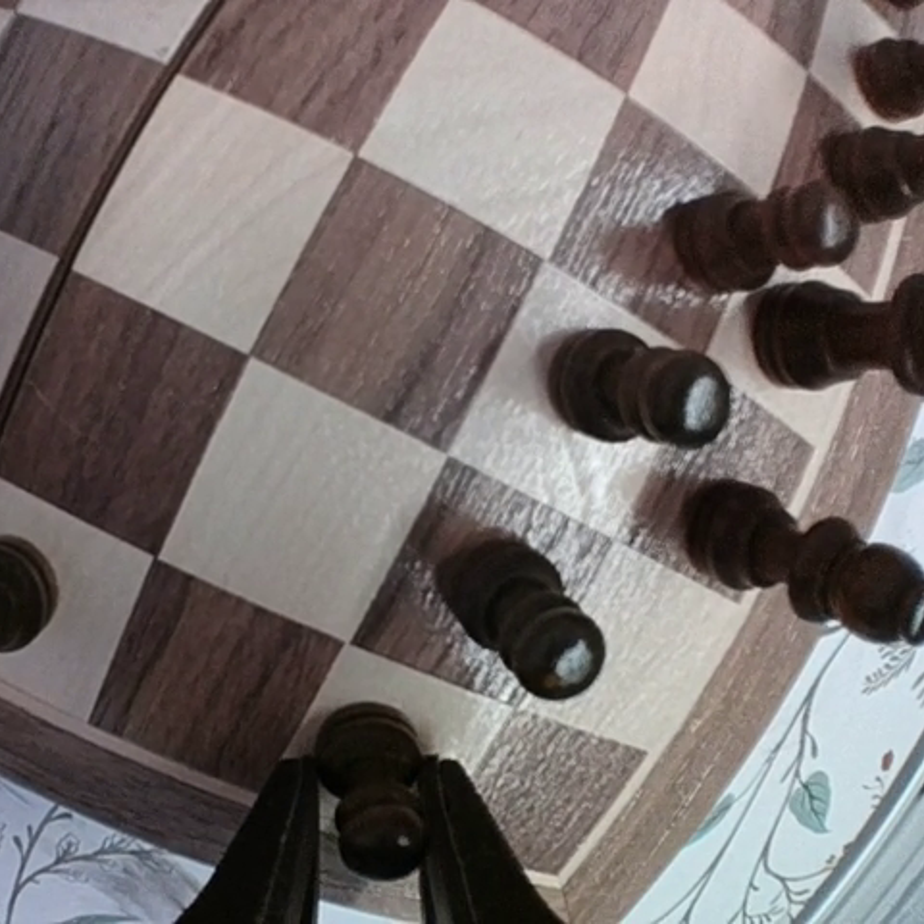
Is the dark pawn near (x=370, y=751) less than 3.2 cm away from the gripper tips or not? yes
